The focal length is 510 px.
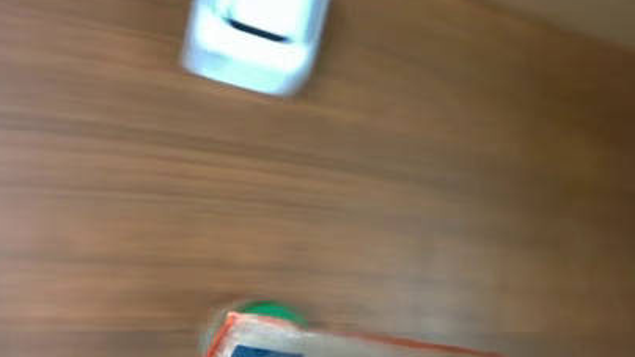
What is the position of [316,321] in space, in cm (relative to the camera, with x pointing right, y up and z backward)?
(0.0, -13.3, -46.9)

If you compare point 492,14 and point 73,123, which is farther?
point 492,14

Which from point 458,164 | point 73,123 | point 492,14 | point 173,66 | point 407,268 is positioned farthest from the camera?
point 492,14

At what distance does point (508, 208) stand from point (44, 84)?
46.7 centimetres

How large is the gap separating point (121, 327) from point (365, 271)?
0.220 meters

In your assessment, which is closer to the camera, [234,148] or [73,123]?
[73,123]

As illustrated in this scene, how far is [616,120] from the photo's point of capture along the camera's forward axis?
25.54 inches

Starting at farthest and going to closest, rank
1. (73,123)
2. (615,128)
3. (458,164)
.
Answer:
(615,128), (458,164), (73,123)

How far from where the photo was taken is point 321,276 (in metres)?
0.478

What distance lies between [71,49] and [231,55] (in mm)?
132

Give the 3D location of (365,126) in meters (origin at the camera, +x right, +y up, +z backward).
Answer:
(0.049, 0.052, -0.518)

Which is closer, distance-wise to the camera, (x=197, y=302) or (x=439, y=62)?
(x=197, y=302)

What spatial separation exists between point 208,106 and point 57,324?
21.5cm

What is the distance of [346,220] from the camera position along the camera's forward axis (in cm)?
49.5

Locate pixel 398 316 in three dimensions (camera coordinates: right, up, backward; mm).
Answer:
(81, -138, -498)

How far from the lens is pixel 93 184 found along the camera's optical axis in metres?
0.426

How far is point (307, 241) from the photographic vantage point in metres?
0.478

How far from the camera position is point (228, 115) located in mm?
472

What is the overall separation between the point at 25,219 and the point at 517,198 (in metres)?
0.483

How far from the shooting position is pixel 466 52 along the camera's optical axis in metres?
0.576

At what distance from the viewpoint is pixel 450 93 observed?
560mm

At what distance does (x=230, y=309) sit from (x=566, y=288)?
0.396m

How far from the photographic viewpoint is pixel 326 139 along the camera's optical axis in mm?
501
